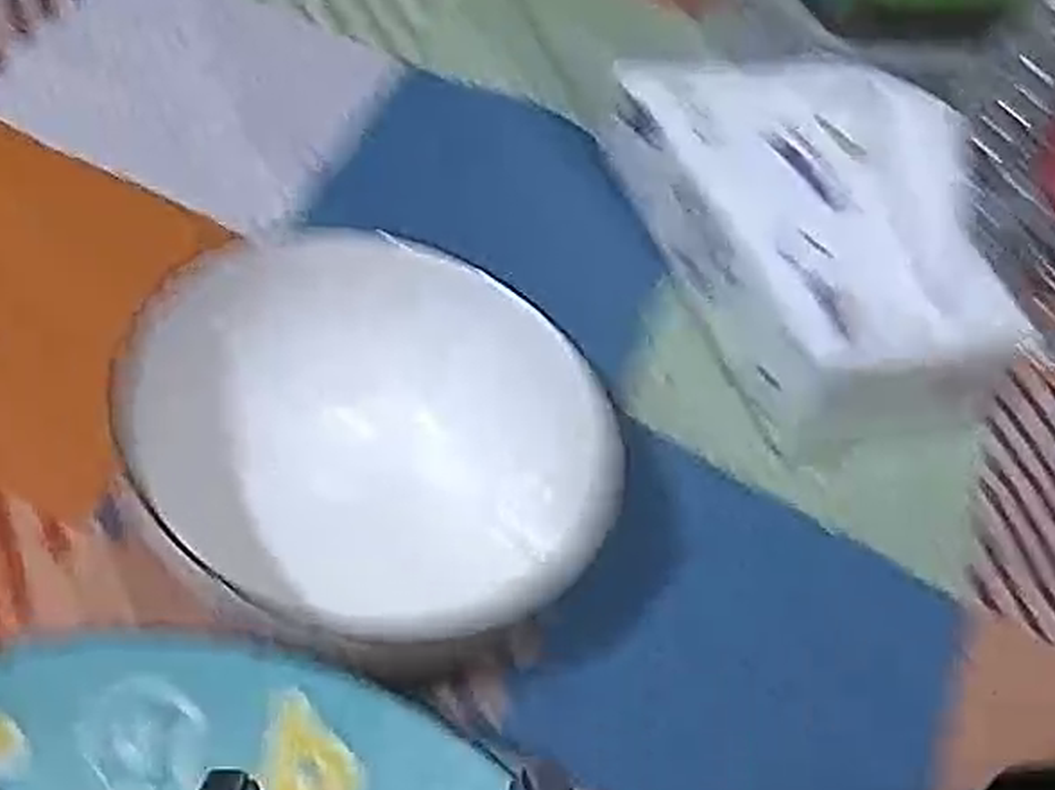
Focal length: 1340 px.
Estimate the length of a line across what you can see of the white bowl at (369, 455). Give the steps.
Actual size ≈ 12.1 cm
Edges: (123, 356), (605, 536)
Apparent size = √((605 - 123)² + (536 - 356)²) = 515 px
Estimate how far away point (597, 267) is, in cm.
44.7
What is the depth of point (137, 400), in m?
0.307
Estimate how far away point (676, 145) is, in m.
0.421
